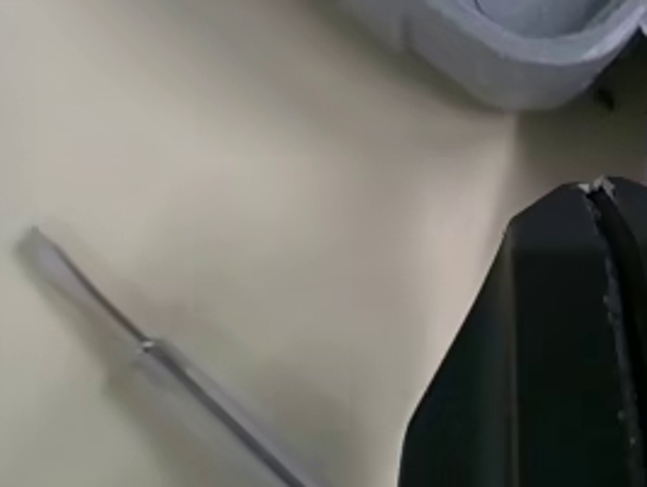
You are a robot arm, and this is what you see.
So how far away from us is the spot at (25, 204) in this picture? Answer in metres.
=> Roughly 0.139 metres.
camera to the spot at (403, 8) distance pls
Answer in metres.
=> The depth is 0.141 metres.
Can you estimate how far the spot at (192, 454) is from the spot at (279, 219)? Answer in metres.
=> Straight line: 0.032 metres.
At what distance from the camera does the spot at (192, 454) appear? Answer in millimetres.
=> It's about 123 millimetres away.
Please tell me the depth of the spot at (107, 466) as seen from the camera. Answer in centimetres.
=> It's about 12.3 centimetres away.
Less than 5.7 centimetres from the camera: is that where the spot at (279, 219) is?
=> nope
